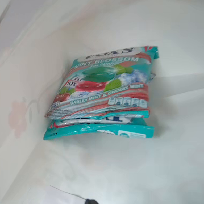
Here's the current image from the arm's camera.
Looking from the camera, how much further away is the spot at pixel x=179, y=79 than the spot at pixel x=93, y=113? 7.7 centimeters.
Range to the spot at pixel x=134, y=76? 27.9 centimeters.
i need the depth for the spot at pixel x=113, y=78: 28.3 centimeters.
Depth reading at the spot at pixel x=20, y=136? 20.6 centimeters.
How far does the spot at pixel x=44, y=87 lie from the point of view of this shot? 26.6 centimeters.
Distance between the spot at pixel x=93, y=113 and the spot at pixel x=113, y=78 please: 6.3 centimeters.
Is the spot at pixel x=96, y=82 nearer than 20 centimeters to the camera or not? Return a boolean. False
